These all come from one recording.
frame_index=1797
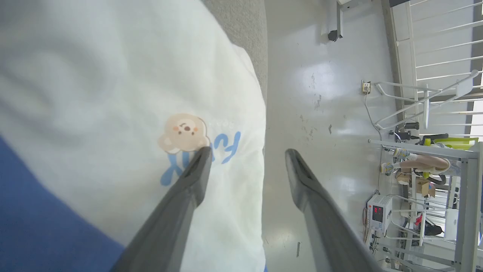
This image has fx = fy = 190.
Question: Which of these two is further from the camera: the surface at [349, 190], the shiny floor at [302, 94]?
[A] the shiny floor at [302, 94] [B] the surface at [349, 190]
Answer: [B]

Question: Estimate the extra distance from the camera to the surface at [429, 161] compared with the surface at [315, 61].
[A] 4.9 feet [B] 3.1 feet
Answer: [B]

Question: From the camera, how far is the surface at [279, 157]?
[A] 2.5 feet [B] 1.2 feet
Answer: [A]

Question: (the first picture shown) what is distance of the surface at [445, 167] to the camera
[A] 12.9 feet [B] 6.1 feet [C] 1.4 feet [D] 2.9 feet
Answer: [B]

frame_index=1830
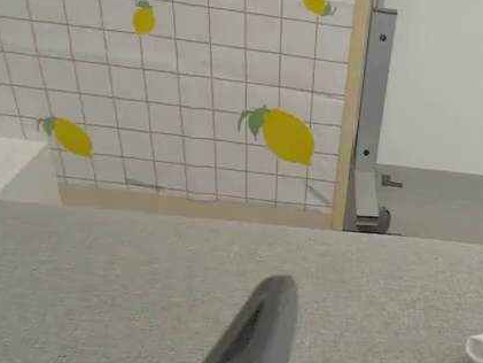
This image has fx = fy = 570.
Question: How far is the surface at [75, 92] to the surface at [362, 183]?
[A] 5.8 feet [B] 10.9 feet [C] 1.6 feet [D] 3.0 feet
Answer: [C]

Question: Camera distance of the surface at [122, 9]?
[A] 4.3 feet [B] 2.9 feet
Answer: [B]

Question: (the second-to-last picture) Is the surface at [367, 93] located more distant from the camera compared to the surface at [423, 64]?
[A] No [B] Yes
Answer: [A]

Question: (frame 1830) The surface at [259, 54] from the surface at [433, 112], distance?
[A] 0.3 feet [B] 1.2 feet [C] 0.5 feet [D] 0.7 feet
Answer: [B]

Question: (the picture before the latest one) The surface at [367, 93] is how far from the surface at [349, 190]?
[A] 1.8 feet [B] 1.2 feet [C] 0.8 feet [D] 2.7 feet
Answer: [D]

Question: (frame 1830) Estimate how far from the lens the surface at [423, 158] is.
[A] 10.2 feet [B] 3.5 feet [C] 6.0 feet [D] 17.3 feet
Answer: [B]

